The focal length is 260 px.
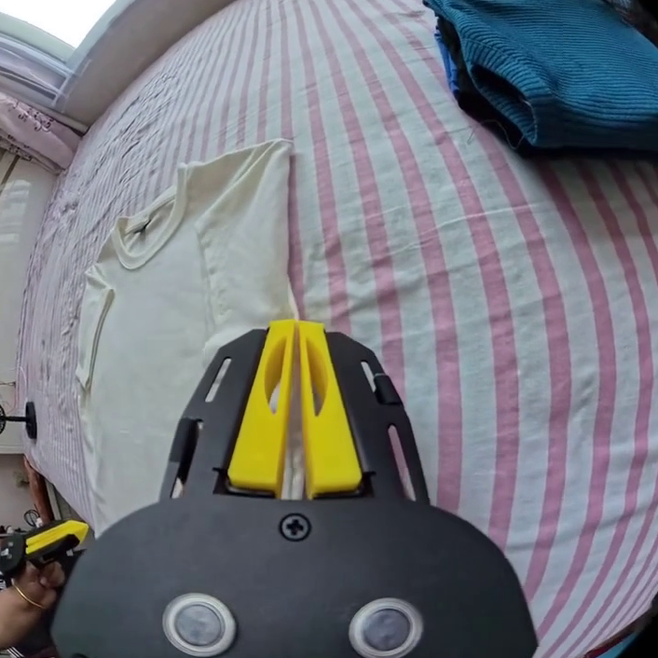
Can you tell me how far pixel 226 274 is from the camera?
0.275 meters

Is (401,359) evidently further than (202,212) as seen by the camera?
No

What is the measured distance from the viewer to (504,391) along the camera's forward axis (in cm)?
16.3

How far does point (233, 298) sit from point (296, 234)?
9.5 centimetres

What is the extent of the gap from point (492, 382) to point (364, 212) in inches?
6.89

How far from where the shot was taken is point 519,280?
166 mm

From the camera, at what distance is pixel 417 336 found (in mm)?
196

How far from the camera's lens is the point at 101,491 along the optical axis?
1.192 feet

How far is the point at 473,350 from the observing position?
0.579ft

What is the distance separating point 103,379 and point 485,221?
2.028 feet

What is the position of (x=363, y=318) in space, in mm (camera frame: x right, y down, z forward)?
(29, -9, 217)

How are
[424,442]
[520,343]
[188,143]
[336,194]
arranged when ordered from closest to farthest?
[520,343]
[424,442]
[336,194]
[188,143]

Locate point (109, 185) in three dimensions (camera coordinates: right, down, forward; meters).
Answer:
(-0.679, -0.460, 0.558)

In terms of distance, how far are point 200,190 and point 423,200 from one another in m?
0.303

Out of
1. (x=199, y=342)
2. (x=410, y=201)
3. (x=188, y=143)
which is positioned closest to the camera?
(x=410, y=201)

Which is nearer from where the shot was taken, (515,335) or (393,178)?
(515,335)

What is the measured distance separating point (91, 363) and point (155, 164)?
457 millimetres

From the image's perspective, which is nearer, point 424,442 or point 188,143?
point 424,442

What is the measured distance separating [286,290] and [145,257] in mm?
302

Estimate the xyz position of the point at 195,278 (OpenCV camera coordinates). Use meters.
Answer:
(-0.170, -0.066, 0.302)

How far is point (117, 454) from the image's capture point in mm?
340

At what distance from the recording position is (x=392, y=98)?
0.232 m

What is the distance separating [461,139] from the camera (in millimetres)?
198
